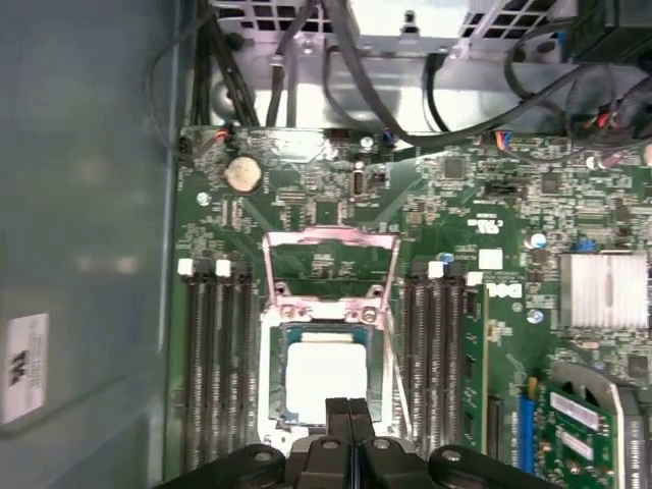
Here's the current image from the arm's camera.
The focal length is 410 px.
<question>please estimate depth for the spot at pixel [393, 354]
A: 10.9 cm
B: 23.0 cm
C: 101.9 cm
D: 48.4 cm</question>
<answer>B</answer>
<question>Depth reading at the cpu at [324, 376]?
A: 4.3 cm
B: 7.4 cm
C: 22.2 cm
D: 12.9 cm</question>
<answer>C</answer>
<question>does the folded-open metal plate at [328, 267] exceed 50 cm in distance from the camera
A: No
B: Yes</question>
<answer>A</answer>
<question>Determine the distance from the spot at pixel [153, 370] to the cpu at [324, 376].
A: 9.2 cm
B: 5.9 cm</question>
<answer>A</answer>
